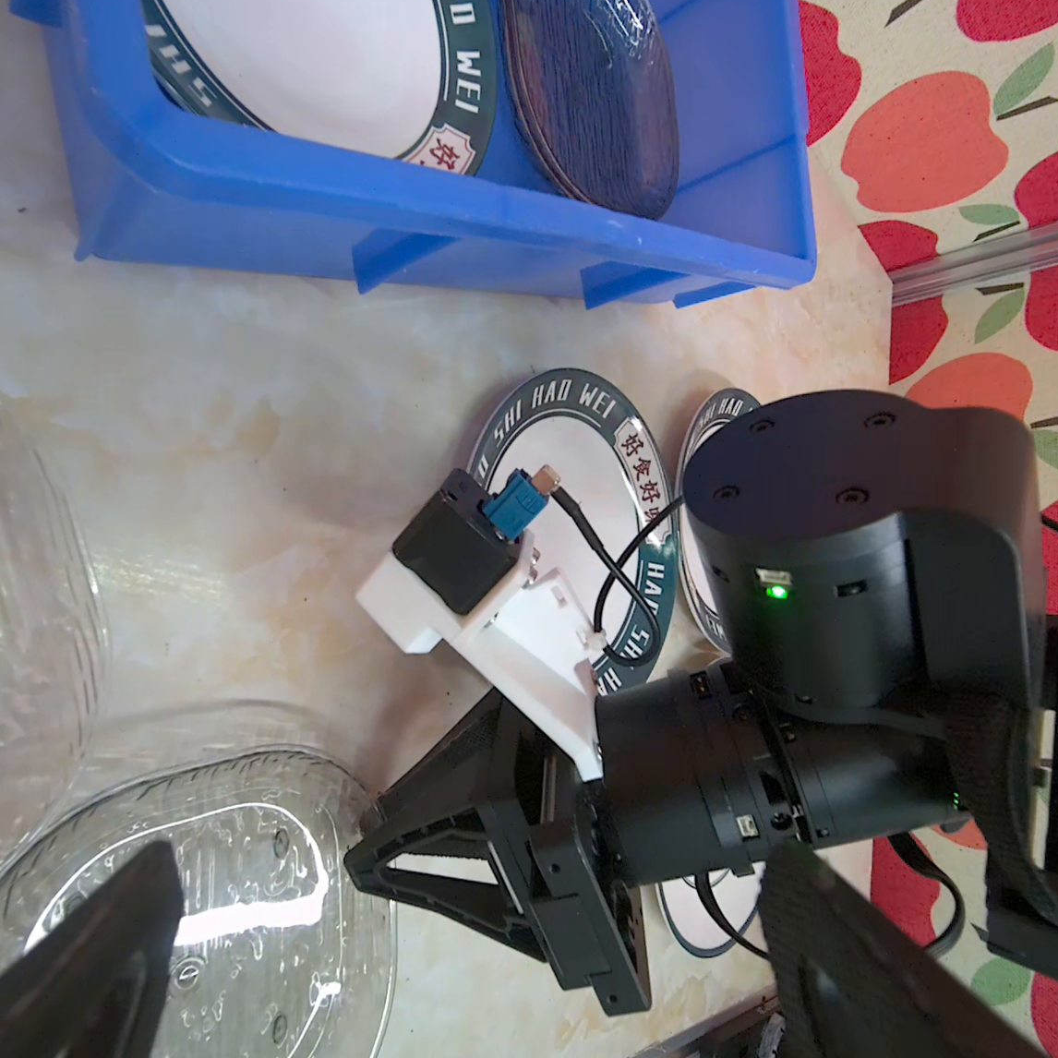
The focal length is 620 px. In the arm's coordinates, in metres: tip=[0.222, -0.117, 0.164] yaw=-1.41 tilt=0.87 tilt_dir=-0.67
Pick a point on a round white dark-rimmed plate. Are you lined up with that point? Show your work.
Round white dark-rimmed plate: at (342, 58)
Spot straight below the gripper: (169, 705)
Offset right in the image ≈ 0.053 m
Offset up in the image ≈ 0.233 m
Image right, in the arm's axes = (cos(yaw), sin(yaw)) = (cos(-1.41), sin(-1.41)) = (0.160, -0.987)
Image up, in the arm's axes = (-sin(yaw), cos(yaw)) = (0.987, 0.160)
Move = offset right * image right + offset up * image up = 0.053 * (0.160, -0.987) + 0.233 * (0.987, 0.160) = (0.238, -0.015) m
New position = tip + move = (0.222, -0.117) + (0.238, -0.015) = (0.460, -0.132) m
Length of the move = sqrt(0.238^2 + (-0.015)^2) = 0.238 m
Lined up (within 0.02 m)? 0.238 >= 0.02, so no
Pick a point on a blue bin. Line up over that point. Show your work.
Blue bin: at (207, 193)
Spot straight below the gripper: (169, 705)
Offset right in the image ≈ -0.021 m (as if seen from straight overhead; perspective puts the point's pixel right of the landing spot)
Offset up in the image ≈ 0.119 m
Image right, in the arm's axes = (cos(yaw), sin(yaw)) = (cos(-1.41), sin(-1.41)) = (0.160, -0.987)
Image up, in the arm's axes = (-sin(yaw), cos(yaw)) = (0.987, 0.160)
Move = offset right * image right + offset up * image up = -0.021 * (0.160, -0.987) + 0.119 * (0.987, 0.160) = (0.114, 0.040) m
New position = tip + move = (0.222, -0.117) + (0.114, 0.040) = (0.336, -0.077) m
Length of the move = sqrt(0.114^2 + 0.040^2) = 0.121 m
Lined up before moving (within 0.02 m)? 0.121 >= 0.02, so no
